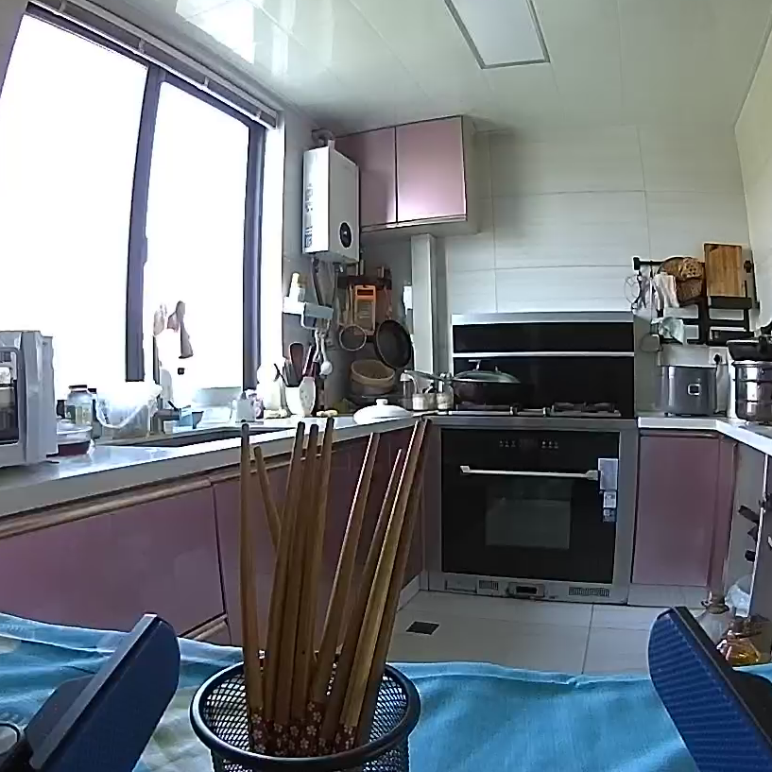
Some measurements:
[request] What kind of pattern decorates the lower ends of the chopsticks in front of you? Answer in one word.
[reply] Floral
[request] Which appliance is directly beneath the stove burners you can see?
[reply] The oven is directly beneath the stove burners.
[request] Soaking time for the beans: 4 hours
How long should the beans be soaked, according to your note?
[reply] The beans should be soaked for 4 hours.
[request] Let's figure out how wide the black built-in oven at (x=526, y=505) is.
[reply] ~0.80m
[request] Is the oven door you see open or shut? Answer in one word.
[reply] Shut
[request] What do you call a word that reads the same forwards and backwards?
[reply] A palindrome
